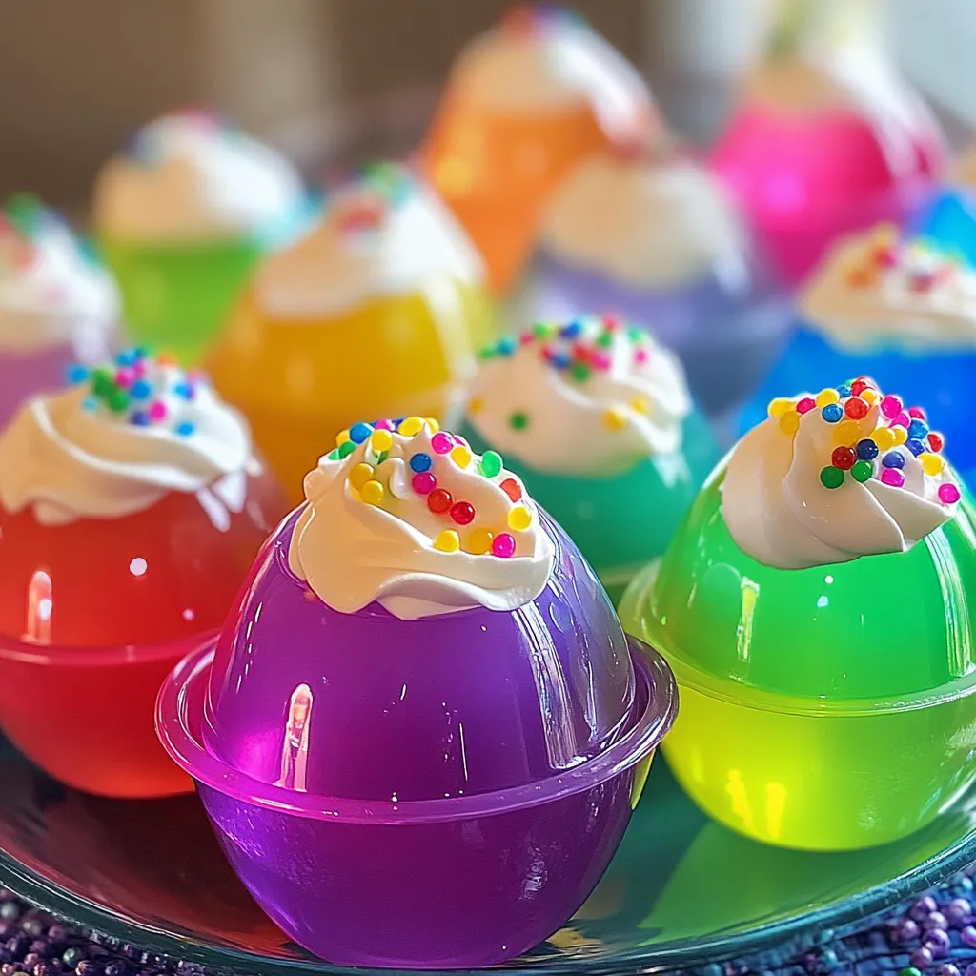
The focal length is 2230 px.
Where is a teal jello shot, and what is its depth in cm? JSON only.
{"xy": [595, 436], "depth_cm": 25.5}
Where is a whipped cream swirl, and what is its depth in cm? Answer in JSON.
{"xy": [416, 526], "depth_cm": 21.5}
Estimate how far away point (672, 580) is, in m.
0.240
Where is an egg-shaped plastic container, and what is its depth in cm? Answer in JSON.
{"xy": [418, 762], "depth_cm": 21.0}
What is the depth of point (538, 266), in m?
0.351
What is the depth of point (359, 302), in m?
0.307
